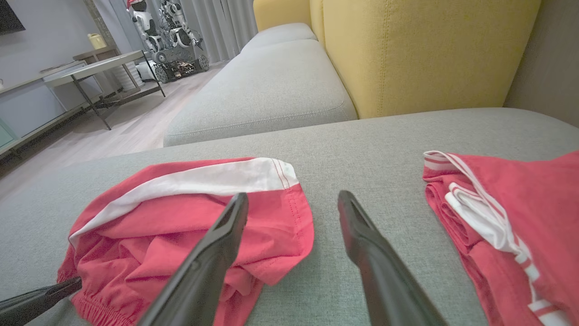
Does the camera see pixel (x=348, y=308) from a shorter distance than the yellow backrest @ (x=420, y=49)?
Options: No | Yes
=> Yes
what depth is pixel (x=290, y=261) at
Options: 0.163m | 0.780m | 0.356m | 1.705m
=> 0.163m
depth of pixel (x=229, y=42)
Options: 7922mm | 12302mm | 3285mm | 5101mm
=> 3285mm
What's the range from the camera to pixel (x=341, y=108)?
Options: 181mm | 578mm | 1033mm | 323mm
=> 578mm
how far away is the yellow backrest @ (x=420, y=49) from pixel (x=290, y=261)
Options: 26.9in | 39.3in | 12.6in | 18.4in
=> 18.4in
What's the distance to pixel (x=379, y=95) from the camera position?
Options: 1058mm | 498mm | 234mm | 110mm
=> 498mm
